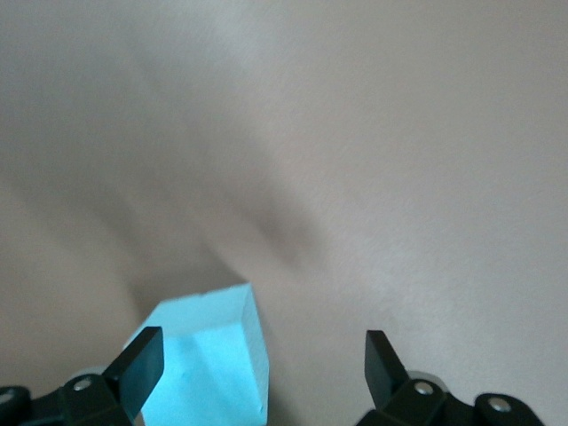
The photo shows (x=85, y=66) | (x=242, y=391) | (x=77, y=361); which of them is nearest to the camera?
(x=242, y=391)

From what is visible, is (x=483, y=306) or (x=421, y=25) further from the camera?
(x=483, y=306)

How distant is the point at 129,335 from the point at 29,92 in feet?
0.54

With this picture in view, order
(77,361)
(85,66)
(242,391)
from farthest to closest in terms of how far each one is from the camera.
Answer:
(77,361), (85,66), (242,391)

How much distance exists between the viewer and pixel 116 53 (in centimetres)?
20.6

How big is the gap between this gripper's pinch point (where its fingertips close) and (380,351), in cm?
5.8

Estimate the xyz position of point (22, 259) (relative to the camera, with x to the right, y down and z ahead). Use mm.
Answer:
(-171, 28, 221)

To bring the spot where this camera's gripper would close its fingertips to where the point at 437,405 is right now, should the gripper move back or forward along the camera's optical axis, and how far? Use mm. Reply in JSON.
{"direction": "back", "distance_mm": 67}

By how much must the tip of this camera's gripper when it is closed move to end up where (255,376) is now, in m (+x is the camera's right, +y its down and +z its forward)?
(-0.006, 0.018, 0.008)

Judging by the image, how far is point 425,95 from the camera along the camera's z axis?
21.4cm

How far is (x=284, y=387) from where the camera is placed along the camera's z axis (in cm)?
23.5

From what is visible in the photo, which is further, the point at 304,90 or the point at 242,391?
the point at 304,90

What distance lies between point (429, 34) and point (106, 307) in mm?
270

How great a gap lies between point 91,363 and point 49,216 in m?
0.10

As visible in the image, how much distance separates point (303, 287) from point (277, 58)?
0.476ft

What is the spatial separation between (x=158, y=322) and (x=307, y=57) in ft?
0.58

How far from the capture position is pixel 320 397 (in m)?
0.24

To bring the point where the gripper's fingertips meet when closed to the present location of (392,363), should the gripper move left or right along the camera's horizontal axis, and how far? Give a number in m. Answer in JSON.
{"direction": "right", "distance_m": 0.048}

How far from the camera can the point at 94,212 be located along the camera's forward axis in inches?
8.58

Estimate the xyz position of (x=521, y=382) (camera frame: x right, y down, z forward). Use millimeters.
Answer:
(164, 117, 239)

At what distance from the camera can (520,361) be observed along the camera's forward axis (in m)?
0.24

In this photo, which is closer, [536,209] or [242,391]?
[242,391]

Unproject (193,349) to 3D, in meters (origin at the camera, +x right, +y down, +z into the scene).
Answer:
(-0.046, 0.064, 0.166)

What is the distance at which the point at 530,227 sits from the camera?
0.23 metres

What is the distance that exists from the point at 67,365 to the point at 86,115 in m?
0.17

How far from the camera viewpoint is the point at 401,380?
114 millimetres

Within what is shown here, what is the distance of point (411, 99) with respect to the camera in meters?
0.21
